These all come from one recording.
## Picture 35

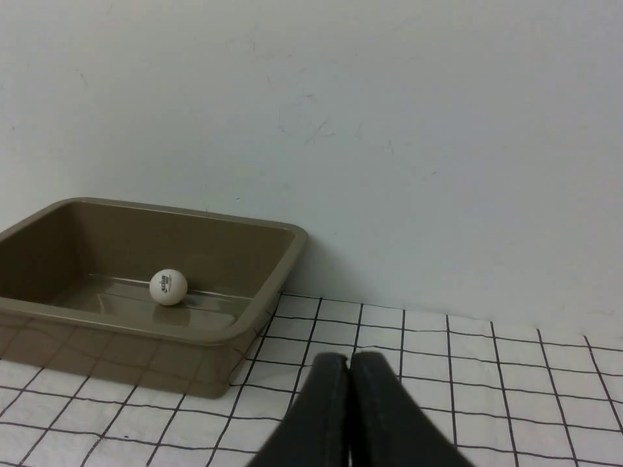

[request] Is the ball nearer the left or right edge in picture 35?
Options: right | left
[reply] left
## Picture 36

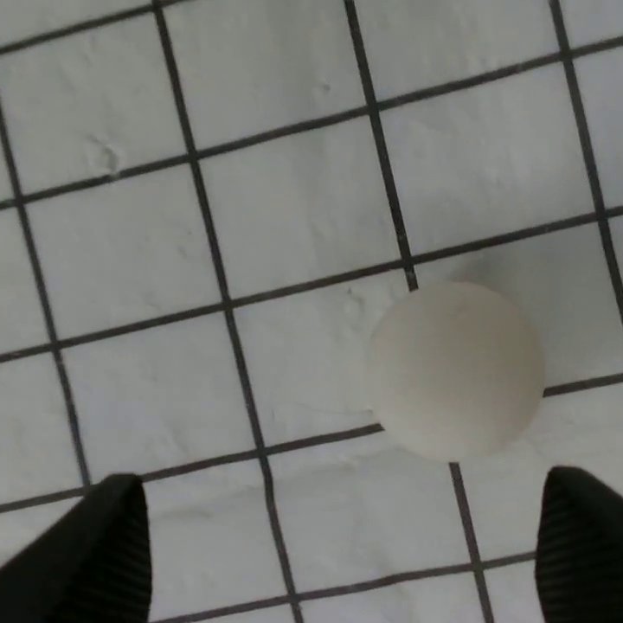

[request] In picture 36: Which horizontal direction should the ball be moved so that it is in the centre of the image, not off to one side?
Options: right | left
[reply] left
